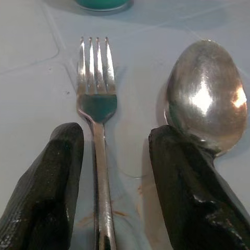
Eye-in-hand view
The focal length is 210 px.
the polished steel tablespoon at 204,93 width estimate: 0.045 metres
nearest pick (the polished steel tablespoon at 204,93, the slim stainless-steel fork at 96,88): The polished steel tablespoon
